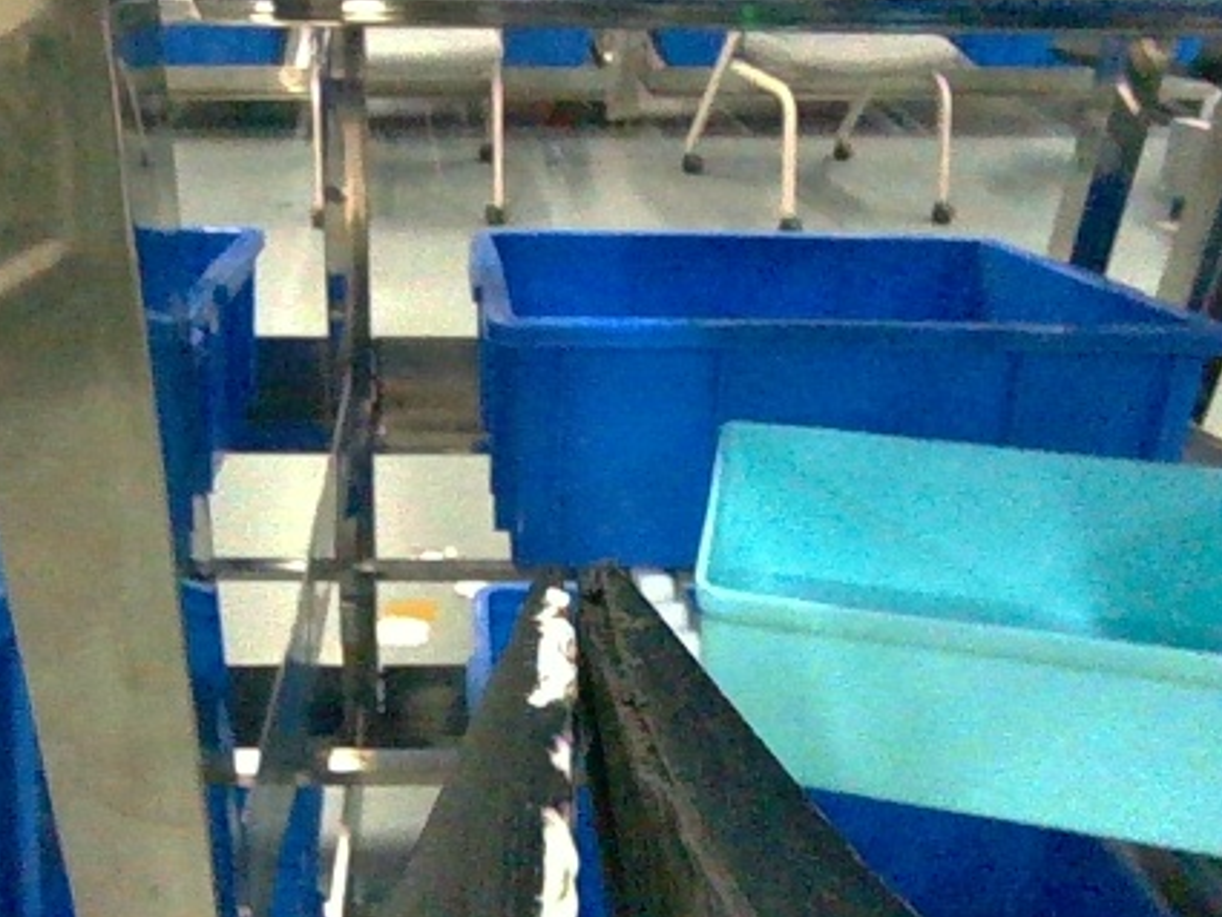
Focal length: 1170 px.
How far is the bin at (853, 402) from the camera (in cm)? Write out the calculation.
Actual size ~ 46.7 cm
Opposite edges: (485, 398), (1192, 407)
Apparent size = sqrt((1192 - 485)**2 + (407 - 398)**2) = 707 px
Depth = focal length * actual size / apparent size = 1170 * 46.7 / 707 = 77.3 cm
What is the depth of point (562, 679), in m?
0.081
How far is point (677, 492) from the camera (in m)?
0.765
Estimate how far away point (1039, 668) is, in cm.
49.1
